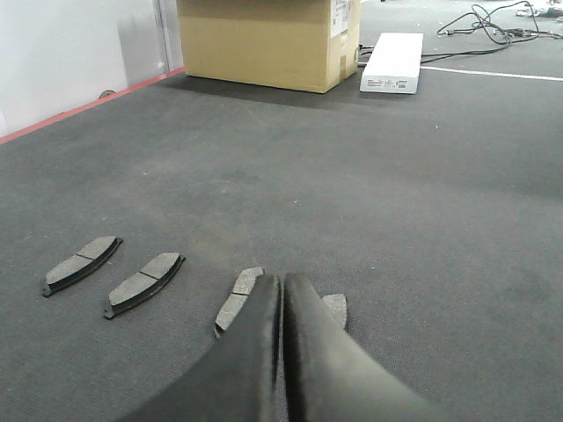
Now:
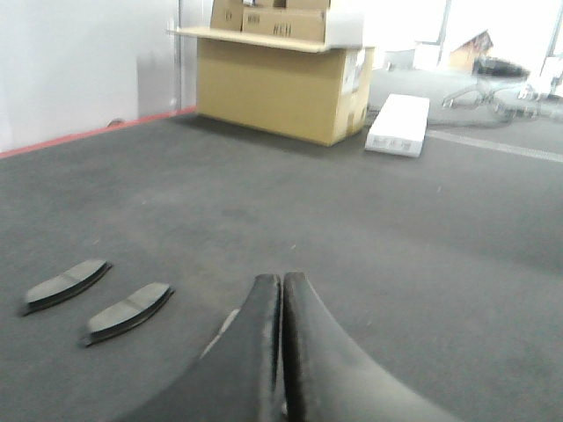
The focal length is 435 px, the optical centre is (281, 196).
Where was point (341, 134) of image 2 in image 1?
[335, 78]
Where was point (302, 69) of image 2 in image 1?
[287, 16]
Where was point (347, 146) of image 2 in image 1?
[341, 91]
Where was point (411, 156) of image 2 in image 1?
[407, 94]
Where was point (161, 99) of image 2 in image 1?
[148, 64]
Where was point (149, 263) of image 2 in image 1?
[158, 233]
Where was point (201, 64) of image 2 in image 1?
[183, 23]
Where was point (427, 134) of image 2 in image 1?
[423, 67]
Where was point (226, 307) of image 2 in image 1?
[235, 268]
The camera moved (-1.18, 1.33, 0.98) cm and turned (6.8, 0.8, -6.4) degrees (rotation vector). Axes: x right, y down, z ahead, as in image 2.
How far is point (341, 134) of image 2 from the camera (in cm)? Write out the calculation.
Match in image 1: (335, 78)
Lens distortion: small
With the camera's turn undone = (335, 78) rotated by (-6.8, -0.8, 6.4) degrees = (337, 138)
Parallax in x = 337 - 341 = -4 px, too small to triangulate
Estimated depth ≈ 119.2 cm
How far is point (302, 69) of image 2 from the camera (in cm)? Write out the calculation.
Match in image 1: (287, 16)
Lens distortion: small
With the camera's turn undone = (287, 16) rotated by (-6.8, -0.8, 6.4) degrees = (297, 75)
Parallax in y = 75 - 69 = 6 px, too small to triangulate
Estimated depth ≈ 112.6 cm
